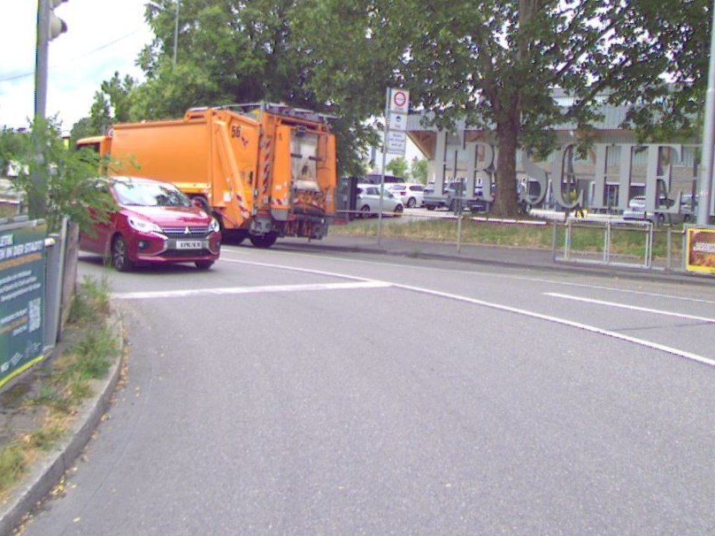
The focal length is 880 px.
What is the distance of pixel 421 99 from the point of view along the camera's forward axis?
101ft

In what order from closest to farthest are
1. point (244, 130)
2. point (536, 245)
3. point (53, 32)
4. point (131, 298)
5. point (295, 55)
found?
point (53, 32) < point (131, 298) < point (244, 130) < point (536, 245) < point (295, 55)

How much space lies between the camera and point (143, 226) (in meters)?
13.3

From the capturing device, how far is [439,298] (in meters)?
11.3

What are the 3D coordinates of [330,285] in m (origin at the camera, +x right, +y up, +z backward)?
(-0.39, -0.22, -12.28)

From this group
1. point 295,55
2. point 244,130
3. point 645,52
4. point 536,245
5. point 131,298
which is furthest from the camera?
point 295,55

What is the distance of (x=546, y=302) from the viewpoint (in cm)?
1132

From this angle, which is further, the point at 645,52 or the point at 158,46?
the point at 158,46

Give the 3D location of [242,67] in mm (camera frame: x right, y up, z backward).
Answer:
(-4659, 7811, -34954)

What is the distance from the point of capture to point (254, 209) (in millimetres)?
20742

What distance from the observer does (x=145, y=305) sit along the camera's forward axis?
996 centimetres

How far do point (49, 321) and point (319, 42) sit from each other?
21.0 meters

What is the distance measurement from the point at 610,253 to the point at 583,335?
1109 centimetres

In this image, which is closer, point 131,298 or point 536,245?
point 131,298

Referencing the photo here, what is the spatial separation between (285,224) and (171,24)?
19.0 m

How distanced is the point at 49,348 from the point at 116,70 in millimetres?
44681

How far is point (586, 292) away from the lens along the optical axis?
12.6m

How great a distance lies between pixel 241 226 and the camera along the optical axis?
76.2 ft

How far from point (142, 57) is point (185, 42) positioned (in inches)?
172

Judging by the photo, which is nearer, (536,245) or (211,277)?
(211,277)

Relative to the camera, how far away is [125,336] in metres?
7.58

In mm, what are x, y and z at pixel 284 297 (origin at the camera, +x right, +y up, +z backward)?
(-911, -349, -10856)

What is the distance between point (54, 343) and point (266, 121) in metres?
15.0
